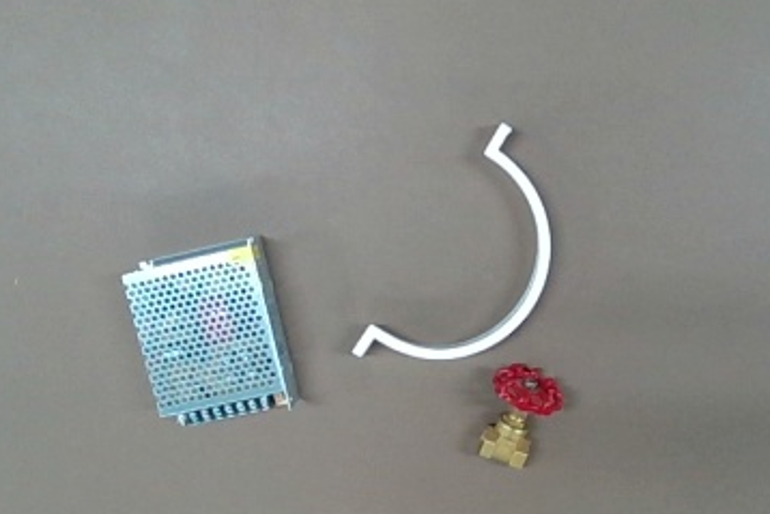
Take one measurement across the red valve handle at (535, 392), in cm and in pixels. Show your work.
Physical span ≈ 4.9 cm
Opposite edges: (498, 374), (559, 405)
Span in the image = √((559 - 498)² + (405 - 374)²) = 68 px
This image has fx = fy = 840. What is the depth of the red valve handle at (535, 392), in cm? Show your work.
Depth = focal length · physical span / span in the image = 840 · 4.9 / 68 = 60.5 cm
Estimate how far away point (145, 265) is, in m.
0.604
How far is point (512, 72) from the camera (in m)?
0.602
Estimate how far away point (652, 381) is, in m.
0.623
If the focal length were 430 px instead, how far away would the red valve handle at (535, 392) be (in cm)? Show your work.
Depth = focal length · physical span / span in the image = 430 · 4.9 / 68 = 31.0 cm
